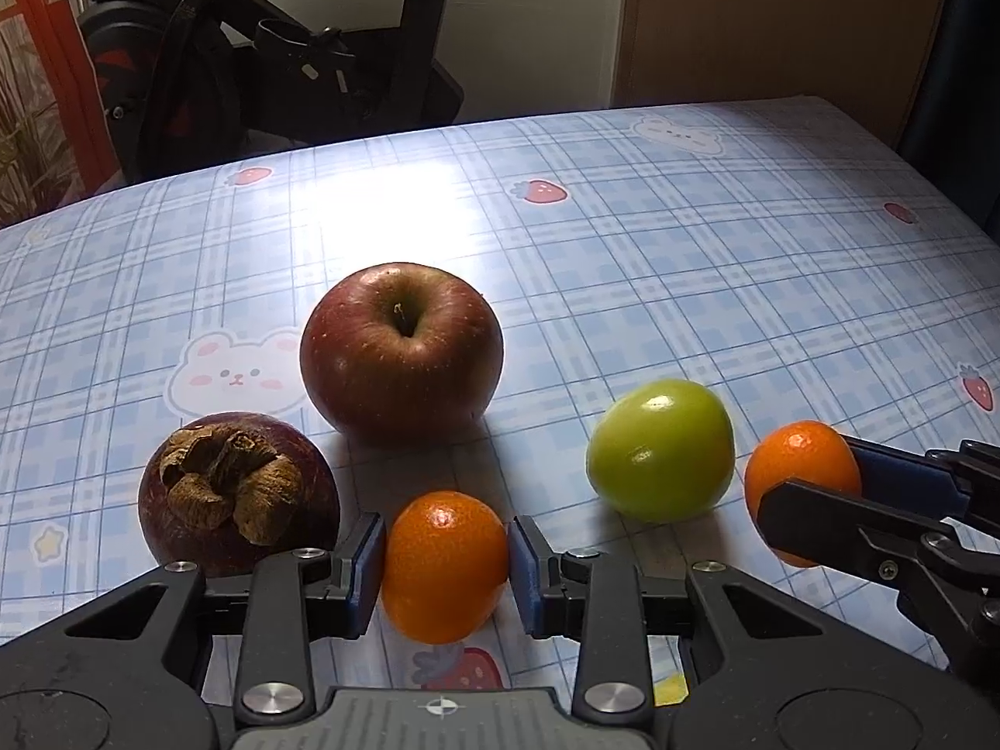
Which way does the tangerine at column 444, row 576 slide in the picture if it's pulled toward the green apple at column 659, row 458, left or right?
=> Right
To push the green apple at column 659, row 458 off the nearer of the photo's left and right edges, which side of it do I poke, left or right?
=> Left
